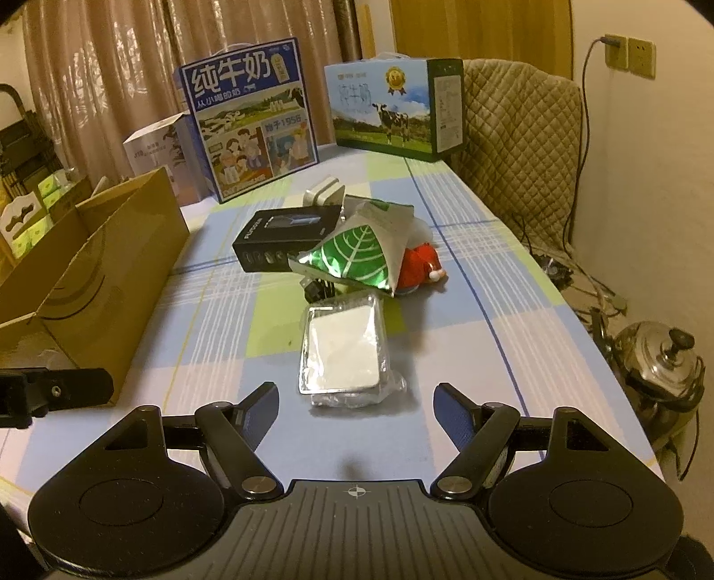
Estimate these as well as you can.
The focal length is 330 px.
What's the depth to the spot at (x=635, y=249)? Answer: ~59.5 cm
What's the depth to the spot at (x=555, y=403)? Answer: ~21.5 cm
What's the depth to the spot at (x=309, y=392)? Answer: ~22.5 cm
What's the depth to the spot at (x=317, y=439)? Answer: ~22.7 cm
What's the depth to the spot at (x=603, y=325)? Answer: ~47.0 cm
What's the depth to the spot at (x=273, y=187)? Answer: ~59.1 cm
